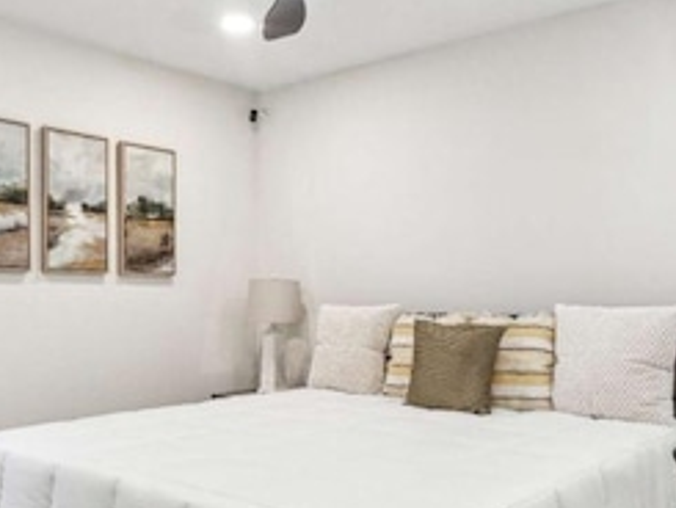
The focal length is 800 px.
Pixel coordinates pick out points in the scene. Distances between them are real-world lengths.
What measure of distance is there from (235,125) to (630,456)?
3.48 metres

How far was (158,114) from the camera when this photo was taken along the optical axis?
485 cm

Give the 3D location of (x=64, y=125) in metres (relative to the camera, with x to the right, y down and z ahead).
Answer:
(-1.46, -0.67, 4.36)

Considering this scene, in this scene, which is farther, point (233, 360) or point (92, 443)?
point (233, 360)

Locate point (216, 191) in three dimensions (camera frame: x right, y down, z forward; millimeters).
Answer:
(-780, -381, 5193)

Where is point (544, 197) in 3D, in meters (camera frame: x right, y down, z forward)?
(1.04, -0.27, 4.08)

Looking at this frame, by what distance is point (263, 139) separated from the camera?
5440 millimetres

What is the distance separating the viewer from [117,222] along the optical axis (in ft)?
15.0

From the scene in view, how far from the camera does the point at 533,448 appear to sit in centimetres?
272

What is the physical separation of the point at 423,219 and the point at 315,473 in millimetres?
2427

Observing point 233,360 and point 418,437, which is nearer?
point 418,437

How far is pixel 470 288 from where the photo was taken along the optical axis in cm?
433

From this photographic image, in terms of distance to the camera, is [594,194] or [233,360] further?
[233,360]

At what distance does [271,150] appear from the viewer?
5.38 metres

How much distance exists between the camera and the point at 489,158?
4300 millimetres

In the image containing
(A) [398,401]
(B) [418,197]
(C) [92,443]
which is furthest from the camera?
(B) [418,197]

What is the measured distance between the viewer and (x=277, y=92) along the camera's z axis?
5.39 metres

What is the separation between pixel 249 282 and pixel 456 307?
1402 millimetres

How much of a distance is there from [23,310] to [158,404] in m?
1.02

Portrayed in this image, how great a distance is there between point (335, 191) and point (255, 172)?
2.38 feet

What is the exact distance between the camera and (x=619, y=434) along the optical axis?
2.98 metres

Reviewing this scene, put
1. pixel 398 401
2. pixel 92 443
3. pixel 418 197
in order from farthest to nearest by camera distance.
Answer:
pixel 418 197
pixel 398 401
pixel 92 443

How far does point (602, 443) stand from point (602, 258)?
1.26 meters
